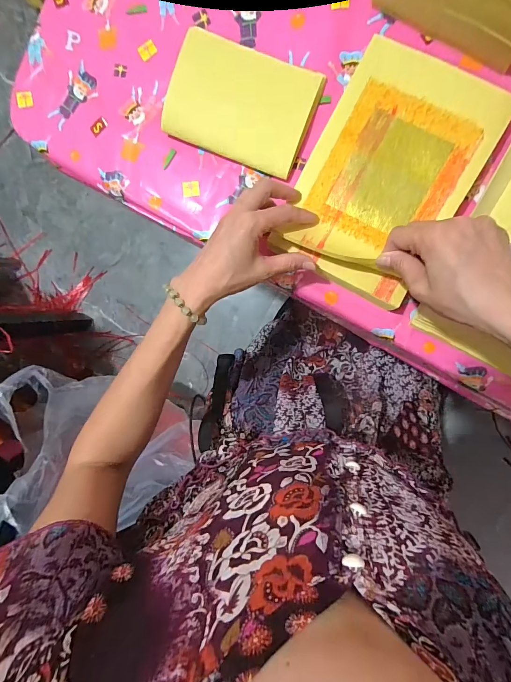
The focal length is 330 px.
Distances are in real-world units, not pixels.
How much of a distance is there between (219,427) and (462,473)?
2.511ft

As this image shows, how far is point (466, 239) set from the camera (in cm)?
25.3

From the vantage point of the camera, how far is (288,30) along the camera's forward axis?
0.380 meters

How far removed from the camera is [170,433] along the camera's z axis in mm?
766

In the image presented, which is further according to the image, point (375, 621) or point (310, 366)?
point (310, 366)

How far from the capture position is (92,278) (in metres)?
1.230

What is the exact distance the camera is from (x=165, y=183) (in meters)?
0.415

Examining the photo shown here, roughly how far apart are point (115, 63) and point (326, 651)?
57.9cm

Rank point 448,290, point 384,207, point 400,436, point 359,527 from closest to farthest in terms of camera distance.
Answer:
point 359,527, point 448,290, point 384,207, point 400,436

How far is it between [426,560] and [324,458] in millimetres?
102

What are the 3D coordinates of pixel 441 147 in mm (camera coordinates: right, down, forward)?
(191, -198, 339)

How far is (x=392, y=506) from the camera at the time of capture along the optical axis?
0.851ft

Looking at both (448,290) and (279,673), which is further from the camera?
(448,290)

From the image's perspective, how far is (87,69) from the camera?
0.411 m

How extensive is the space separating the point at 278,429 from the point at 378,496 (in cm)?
17.0

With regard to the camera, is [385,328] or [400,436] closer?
[385,328]

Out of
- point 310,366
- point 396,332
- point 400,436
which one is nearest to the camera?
point 396,332

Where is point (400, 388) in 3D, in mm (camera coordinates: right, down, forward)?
(242, 79, 549)

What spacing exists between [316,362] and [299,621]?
42.5 cm

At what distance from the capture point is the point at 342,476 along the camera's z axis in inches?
10.97

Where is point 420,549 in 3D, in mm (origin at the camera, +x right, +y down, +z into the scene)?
(109, 137, 218)

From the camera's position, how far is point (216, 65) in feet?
1.228

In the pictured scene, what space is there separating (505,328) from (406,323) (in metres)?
0.153
